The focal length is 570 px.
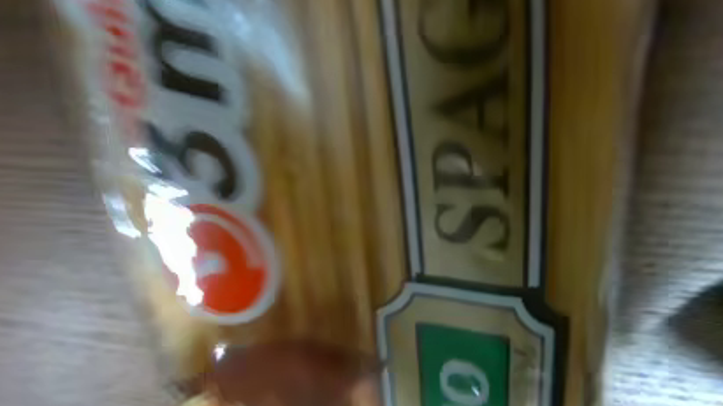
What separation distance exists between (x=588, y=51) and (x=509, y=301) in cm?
3.1

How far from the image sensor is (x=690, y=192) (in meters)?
0.094

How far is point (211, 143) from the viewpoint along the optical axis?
7.6 cm

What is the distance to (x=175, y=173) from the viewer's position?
0.080m

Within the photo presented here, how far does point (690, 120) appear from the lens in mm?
90

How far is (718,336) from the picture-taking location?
0.331 feet

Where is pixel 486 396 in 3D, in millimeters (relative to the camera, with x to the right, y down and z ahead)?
(18, 27, 78)

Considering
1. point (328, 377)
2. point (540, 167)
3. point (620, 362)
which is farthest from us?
point (620, 362)

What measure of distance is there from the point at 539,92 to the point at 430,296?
2.9 centimetres

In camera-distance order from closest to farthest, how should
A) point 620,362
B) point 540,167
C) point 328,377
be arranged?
1. point 540,167
2. point 328,377
3. point 620,362

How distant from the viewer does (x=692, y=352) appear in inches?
4.06

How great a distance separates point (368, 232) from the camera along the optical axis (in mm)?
74

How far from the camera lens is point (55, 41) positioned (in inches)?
4.56

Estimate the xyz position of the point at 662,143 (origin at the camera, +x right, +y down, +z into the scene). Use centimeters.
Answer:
(5.0, -1.0, 9.3)

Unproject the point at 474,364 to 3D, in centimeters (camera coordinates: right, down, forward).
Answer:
(1.6, 2.2, 7.7)

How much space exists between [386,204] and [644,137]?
5.0 centimetres

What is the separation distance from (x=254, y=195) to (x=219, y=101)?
0.043 ft

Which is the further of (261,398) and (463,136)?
(261,398)

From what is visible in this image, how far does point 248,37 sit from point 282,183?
1.8 centimetres

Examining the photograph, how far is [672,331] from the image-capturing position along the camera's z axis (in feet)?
0.337

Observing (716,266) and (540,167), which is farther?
(716,266)

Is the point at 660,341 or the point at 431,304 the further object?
the point at 660,341

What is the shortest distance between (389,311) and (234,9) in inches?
1.69
